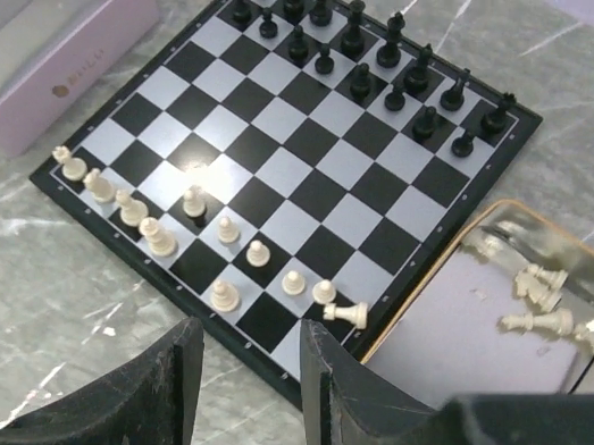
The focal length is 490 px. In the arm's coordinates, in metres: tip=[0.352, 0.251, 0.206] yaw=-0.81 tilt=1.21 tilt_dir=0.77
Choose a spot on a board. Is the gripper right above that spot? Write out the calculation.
Board: pixel (228, 122)
Where the gripper would land: (274, 392)
Gap right in the picture ≈ -0.035 m
Gap up in the picture ≈ 0.206 m
Picture right, in the arm's axes = (cos(yaw), sin(yaw)) = (cos(-0.81), sin(-0.81)) = (0.689, -0.724)
Picture up, in the arm's axes = (-sin(yaw), cos(yaw)) = (0.724, 0.689)
Move = gap right × picture right + gap up × picture up = -0.035 × (0.689, -0.724) + 0.206 × (0.724, 0.689) = (0.125, 0.167) m
Target = tip + move = (0.352, 0.251) + (0.125, 0.167) = (0.477, 0.418) m
Distance to move = √(0.125² + 0.167²) = 0.209 m
Lined up (within 0.02 m)? 0.209 ≥ 0.02, so no
